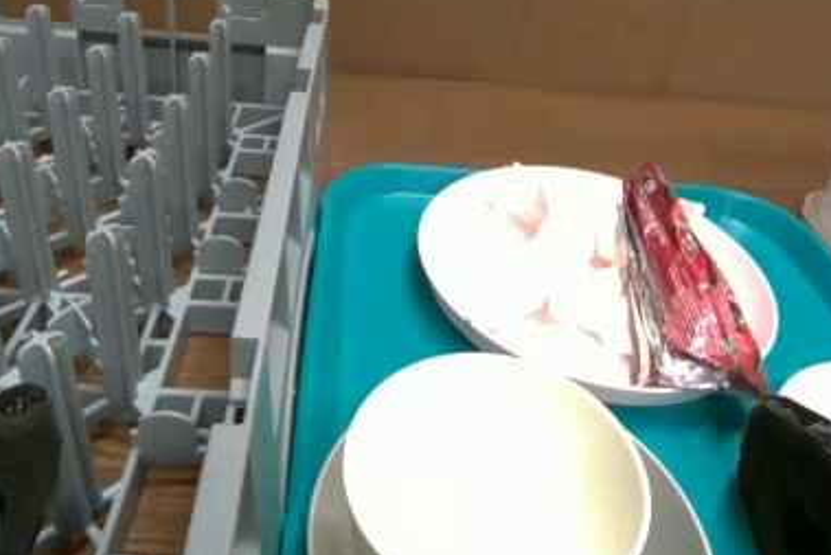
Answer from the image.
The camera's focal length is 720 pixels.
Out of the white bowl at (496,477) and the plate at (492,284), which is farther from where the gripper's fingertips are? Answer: plate
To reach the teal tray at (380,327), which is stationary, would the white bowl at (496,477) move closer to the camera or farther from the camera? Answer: farther
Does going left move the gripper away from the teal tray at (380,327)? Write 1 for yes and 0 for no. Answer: 0
